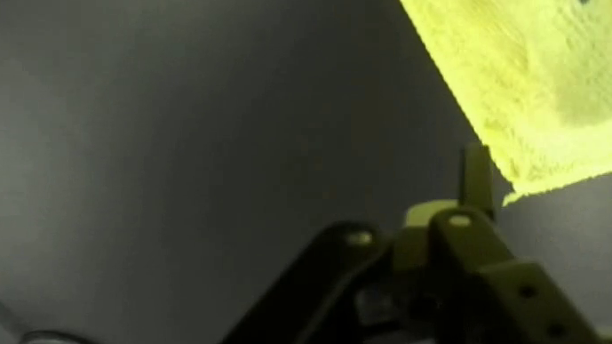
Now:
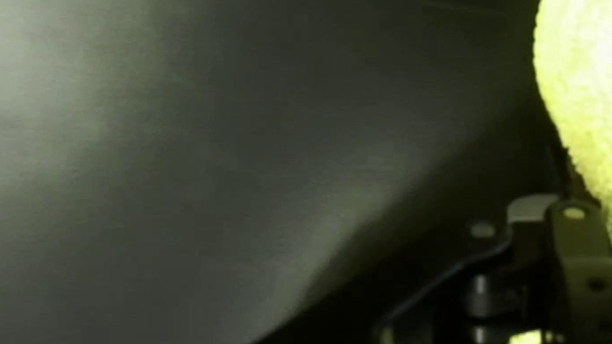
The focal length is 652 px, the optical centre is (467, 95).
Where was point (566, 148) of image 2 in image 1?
moved
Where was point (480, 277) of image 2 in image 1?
on the gripper
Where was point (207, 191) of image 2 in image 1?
out of view
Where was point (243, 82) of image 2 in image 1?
out of view
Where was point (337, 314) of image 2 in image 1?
on the gripper
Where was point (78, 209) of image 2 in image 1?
out of view
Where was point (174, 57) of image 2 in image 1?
out of view
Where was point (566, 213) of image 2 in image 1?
on the gripper
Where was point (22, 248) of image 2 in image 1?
out of view
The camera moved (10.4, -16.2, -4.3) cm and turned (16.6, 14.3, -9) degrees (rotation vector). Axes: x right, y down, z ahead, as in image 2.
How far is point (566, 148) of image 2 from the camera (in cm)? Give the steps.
In image 1: it moved, so can't triangulate
Estimated depth ≈ 16.7 cm
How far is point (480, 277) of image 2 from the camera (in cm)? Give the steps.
In image 1: it moves with the camera, so can't triangulate
Estimated depth ≈ 11.8 cm
